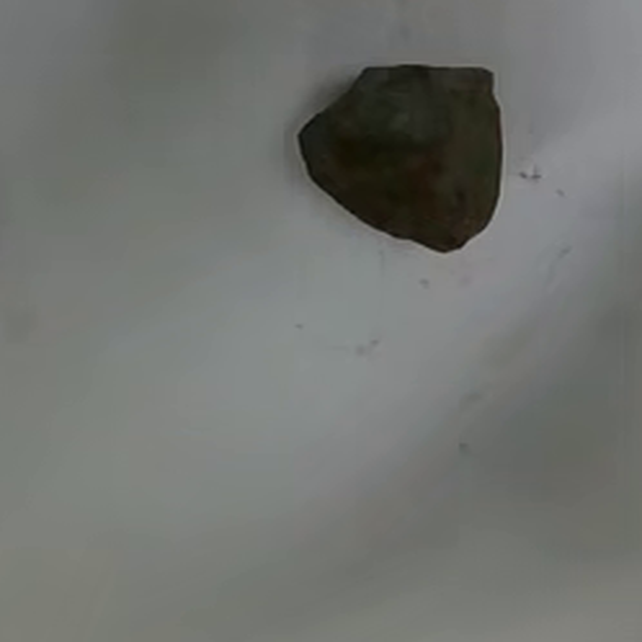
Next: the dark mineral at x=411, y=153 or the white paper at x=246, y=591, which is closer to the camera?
The dark mineral is closer to the camera.

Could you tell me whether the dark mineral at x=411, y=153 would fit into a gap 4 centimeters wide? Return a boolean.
true

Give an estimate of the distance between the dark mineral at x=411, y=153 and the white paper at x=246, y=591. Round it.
Roughly 10 centimeters.

